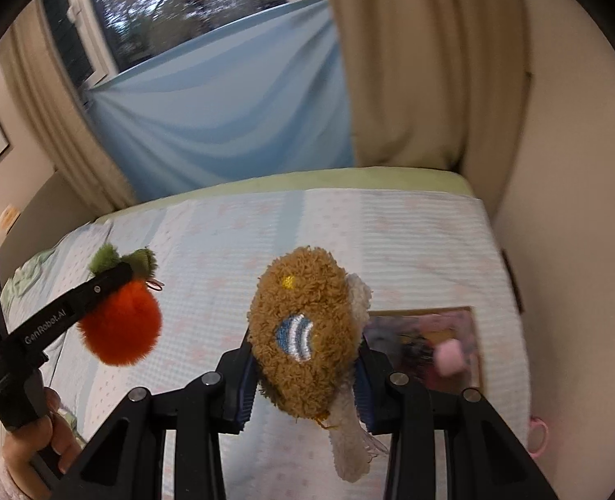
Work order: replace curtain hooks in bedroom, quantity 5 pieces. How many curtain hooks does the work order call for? The work order calls for 5 pieces.
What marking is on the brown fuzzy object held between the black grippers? It has a blue patch with white curved stripes.
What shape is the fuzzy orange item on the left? Round, like a ball
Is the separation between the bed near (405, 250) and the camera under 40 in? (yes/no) Yes.
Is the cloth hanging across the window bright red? No, it's light blue.
